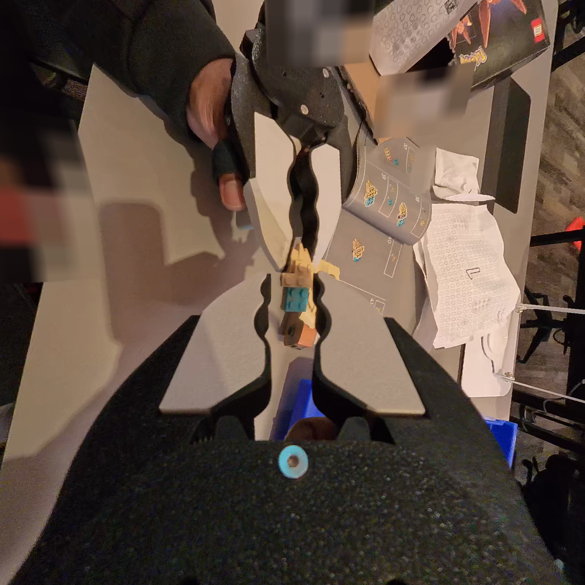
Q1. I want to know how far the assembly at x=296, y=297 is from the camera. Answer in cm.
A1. 15 cm

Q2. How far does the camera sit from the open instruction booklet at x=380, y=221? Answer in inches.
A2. 13 in

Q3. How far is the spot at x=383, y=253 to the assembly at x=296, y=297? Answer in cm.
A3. 24 cm

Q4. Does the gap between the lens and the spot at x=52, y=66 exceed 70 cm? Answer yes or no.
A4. No

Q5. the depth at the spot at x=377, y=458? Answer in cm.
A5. 5 cm

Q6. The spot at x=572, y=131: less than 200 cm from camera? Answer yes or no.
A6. No

